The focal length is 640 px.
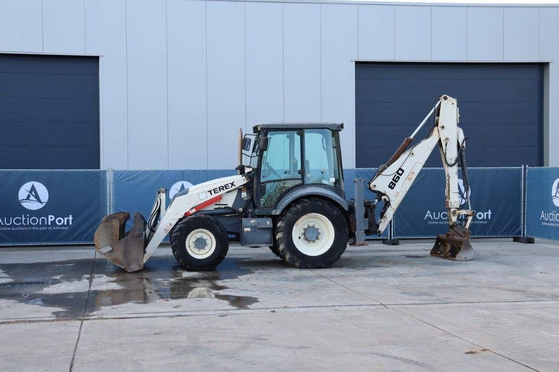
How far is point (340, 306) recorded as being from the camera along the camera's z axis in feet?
29.0

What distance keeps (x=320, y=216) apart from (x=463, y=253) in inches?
136

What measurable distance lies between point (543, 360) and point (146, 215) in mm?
12236

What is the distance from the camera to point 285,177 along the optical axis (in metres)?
12.6

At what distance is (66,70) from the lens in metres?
19.9

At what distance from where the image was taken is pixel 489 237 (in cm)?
1747

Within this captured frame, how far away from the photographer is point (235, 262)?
45.0 ft

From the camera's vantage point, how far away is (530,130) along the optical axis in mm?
22094

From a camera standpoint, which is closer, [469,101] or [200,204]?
[200,204]

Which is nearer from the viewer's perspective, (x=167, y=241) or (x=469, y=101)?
(x=167, y=241)

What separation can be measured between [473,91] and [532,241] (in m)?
6.52

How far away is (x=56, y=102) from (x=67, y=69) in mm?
1089

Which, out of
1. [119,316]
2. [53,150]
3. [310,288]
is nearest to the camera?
[119,316]

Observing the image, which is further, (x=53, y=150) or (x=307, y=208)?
(x=53, y=150)

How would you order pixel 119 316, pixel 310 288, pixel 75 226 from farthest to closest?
pixel 75 226
pixel 310 288
pixel 119 316

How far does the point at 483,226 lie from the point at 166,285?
10132 mm

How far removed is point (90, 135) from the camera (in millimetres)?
20047

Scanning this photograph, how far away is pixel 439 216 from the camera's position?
17250 mm

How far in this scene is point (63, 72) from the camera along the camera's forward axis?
19.9m

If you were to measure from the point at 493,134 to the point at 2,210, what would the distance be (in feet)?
51.6

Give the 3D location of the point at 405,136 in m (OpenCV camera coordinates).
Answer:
(4.29, -1.70, 21.69)

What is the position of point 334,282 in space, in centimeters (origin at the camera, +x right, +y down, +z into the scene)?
(94, 165, 1090)

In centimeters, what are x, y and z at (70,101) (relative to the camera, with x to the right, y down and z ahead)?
(-657, -265, 1998)
